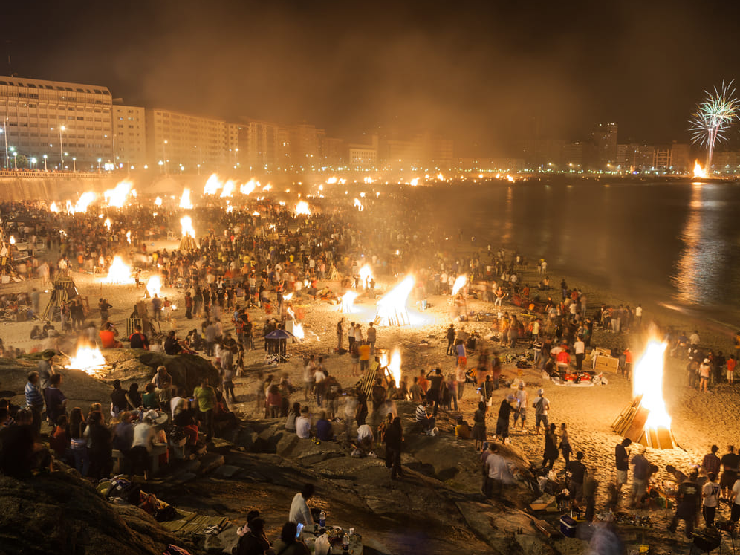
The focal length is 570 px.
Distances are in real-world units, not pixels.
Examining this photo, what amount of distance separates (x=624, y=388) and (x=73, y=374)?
14592mm

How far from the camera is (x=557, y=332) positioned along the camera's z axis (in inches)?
790

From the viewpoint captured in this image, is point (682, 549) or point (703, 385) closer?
point (682, 549)

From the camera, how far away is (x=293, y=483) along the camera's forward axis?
28.5 ft

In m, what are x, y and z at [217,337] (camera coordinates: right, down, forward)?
(-4.55, 1.79, 16.83)

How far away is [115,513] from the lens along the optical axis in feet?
18.8

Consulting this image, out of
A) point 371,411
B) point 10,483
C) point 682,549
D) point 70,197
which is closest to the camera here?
point 10,483

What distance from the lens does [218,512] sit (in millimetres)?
7148

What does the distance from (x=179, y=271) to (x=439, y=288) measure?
1242 cm

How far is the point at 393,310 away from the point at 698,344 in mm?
11625

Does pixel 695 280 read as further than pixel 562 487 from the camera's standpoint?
Yes

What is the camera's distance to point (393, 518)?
8239 mm

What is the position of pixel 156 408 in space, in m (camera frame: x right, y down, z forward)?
(-3.66, 2.24, 9.66)

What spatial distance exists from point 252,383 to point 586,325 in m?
12.5

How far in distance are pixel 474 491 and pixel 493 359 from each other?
8153 millimetres

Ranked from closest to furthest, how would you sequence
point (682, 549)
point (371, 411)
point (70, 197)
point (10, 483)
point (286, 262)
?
point (10, 483) → point (682, 549) → point (371, 411) → point (286, 262) → point (70, 197)

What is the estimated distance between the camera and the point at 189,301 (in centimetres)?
2085

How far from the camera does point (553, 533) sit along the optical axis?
9251mm

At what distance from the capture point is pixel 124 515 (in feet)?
20.0

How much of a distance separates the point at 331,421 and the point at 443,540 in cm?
454

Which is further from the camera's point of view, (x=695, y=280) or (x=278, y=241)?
(x=695, y=280)

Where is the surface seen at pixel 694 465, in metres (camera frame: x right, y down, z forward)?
(6.98, 4.05, 12.80)

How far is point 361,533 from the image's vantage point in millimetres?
7384
